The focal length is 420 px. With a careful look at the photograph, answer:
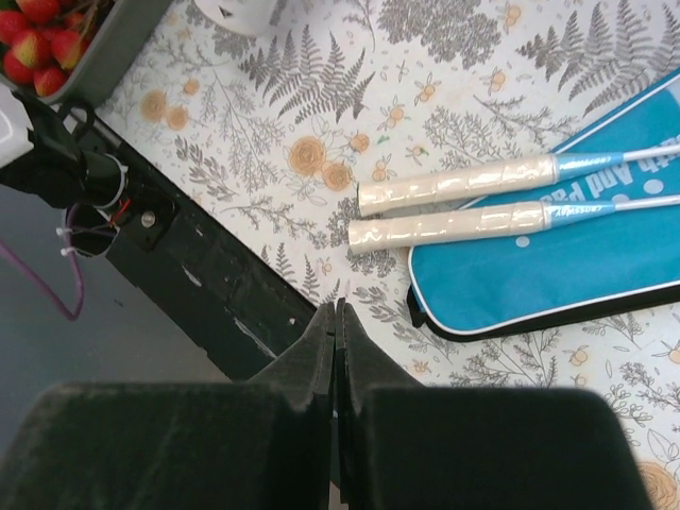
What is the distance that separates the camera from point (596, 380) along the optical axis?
0.33m

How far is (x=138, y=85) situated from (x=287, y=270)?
12.02 inches

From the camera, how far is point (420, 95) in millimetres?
392

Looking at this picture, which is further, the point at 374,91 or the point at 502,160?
the point at 374,91

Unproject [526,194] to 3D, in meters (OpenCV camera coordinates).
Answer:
(0.151, -0.053, 0.338)

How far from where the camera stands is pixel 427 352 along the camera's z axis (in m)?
0.38

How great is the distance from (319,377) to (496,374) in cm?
31.7

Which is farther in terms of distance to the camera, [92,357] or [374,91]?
[92,357]

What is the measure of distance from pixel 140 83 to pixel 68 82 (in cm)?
7.7

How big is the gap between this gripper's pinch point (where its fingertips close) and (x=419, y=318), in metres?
0.22

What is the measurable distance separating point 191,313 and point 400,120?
302 millimetres

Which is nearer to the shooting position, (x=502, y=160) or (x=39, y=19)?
(x=502, y=160)

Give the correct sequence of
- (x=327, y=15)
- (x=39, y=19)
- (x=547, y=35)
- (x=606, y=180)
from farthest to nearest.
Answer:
(x=39, y=19) → (x=327, y=15) → (x=547, y=35) → (x=606, y=180)

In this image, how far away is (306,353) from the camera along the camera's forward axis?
0.10 m

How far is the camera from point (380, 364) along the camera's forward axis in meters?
0.09

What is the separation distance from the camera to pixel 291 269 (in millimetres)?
426

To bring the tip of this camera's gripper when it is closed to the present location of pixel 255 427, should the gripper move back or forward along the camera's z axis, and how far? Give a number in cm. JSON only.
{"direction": "back", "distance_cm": 11.6}

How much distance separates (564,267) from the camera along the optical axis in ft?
1.06

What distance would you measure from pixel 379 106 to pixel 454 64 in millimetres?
77

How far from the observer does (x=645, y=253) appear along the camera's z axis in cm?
30.5

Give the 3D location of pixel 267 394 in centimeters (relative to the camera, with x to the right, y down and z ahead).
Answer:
(-0.6, 1.2, 3.6)

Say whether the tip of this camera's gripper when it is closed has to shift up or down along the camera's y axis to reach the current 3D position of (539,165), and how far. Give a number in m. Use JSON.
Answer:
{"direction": "up", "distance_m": 0.092}

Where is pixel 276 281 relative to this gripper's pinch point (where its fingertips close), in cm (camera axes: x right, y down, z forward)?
(-6.4, 0.3, 28.5)

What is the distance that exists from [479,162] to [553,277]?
0.12 meters

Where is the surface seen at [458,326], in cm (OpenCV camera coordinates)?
(9.6, 5.4, 33.7)

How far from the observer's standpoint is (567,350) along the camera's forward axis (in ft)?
1.12

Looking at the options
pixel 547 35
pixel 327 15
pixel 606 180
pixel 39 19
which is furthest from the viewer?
pixel 39 19
